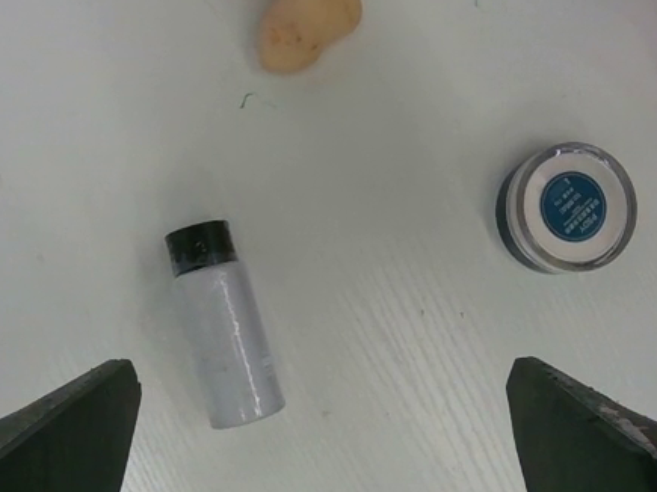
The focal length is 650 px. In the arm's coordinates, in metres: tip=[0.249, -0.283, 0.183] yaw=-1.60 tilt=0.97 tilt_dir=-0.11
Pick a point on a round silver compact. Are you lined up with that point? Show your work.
Round silver compact: at (567, 198)
Spot straight below the gripper: (283, 358)
Gap right in the picture: about 0.137 m
Gap up in the picture: about 0.077 m
Picture right, in the arm's axes = (cos(yaw), sin(yaw)) = (cos(-1.60), sin(-1.60)) = (-0.029, -1.000)
Picture up, in the arm's axes = (-sin(yaw), cos(yaw)) = (1.000, -0.029)
Move = gap right * picture right + gap up * picture up = 0.137 * (-0.029, -1.000) + 0.077 * (1.000, -0.029) = (0.073, -0.139) m
Goal = tip + move = (0.249, -0.283) + (0.073, -0.139) = (0.322, -0.422) m
Length of the move = sqrt(0.073^2 + (-0.139)^2) = 0.157 m
Lined up (within 0.02 m)? 0.157 >= 0.02, so no
